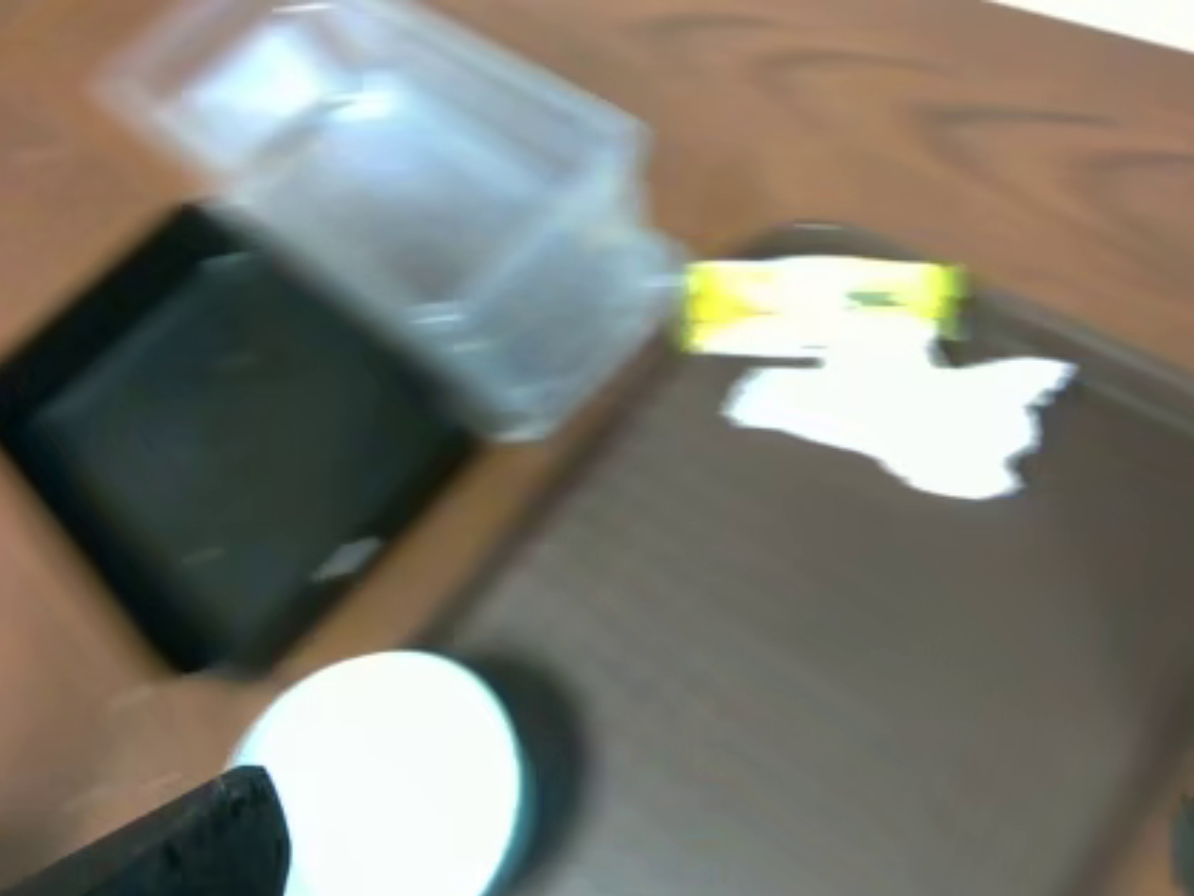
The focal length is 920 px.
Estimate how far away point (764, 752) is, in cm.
38.5
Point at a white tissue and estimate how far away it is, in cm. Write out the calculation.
Pixel: (937, 421)
Edge pixels: (789, 368), (1040, 440)
Size in the image = sqrt((1040 - 789)^2 + (440 - 368)^2) = 261 px
True size: about 12.2 cm
Distance = focal length * true size / size in the image = 920 * 12.2 / 261 = 43.0 cm
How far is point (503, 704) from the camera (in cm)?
41.6
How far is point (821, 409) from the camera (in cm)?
44.2
